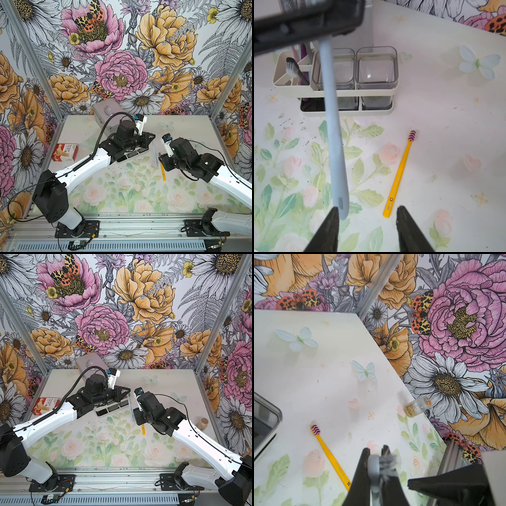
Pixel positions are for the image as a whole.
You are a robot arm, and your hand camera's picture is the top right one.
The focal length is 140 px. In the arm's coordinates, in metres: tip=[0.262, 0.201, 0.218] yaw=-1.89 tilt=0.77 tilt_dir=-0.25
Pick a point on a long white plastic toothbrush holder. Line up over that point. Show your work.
Long white plastic toothbrush holder: pixel (353, 93)
Going straight down, the gripper lands at: (375, 189)
Offset right in the image ≈ -0.037 m
Offset up in the image ≈ 0.160 m
Image right, in the arm's axes = (cos(yaw), sin(yaw)) = (cos(-1.89), sin(-1.89)) = (-0.314, -0.949)
Image up, in the arm's axes = (-sin(yaw), cos(yaw)) = (0.949, -0.314)
Move = offset right · image right + offset up · image up = -0.037 · (-0.314, -0.949) + 0.160 · (0.949, -0.314) = (0.163, -0.015) m
Target = tip + move = (0.262, 0.201) + (0.163, -0.015) = (0.425, 0.186) m
Length of the move = √(0.163² + (-0.015)²) = 0.164 m
Lined up to begin with (within 0.02 m)? 0.164 ≥ 0.02, so no
